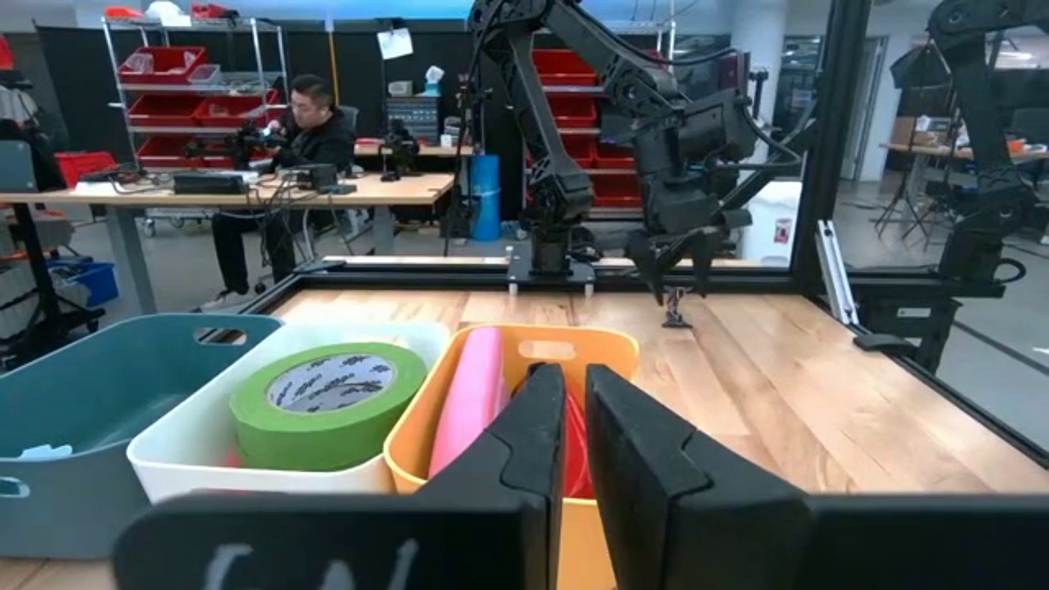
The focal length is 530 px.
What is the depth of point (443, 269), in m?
0.82
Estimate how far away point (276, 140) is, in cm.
239.7
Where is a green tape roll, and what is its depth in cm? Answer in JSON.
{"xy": [318, 407], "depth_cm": 31.8}
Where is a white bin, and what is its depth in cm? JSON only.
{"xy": [181, 451], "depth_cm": 30.2}
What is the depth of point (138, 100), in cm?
364.3
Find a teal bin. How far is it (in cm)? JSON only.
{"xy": [86, 395], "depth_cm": 40.6}
